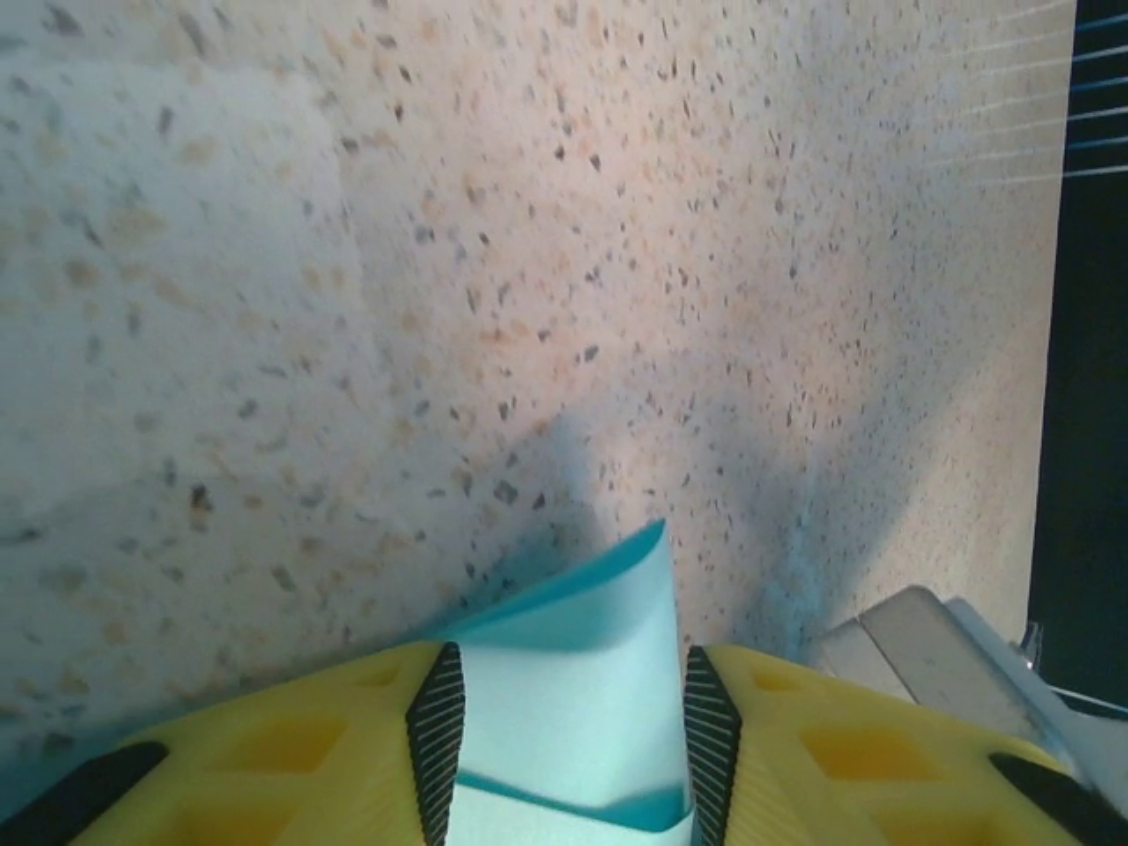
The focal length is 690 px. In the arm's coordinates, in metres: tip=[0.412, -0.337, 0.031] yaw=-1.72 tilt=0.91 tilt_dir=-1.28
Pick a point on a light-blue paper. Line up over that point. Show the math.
Light-blue paper: pixel (573, 661)
Going straight down, the gripper lands at: (496, 640)
Error right in the picture ≈ 0.014 m
Error up in the picture ≈ -0.008 m
Picture right, in the arm's axes = (cos(yaw), sin(yaw)) = (cos(-1.72), sin(-1.72)) = (-0.149, -0.989)
Picture up, in the arm's axes = (-sin(yaw), cos(yaw)) = (0.989, -0.149)
Move = error right · picture right + error up · picture up = 0.014 · (-0.149, -0.989) + (-0.008) · (0.989, -0.149) = (-0.010, -0.013) m
Goal = tip + move = (0.412, -0.337) + (-0.010, -0.013) = (0.402, -0.350) m
Length of the move = √((-0.010)² + (-0.013)²) = 0.016 m
Lined up before moving (within 0.02 m)? 0.016 < 0.02, so yes
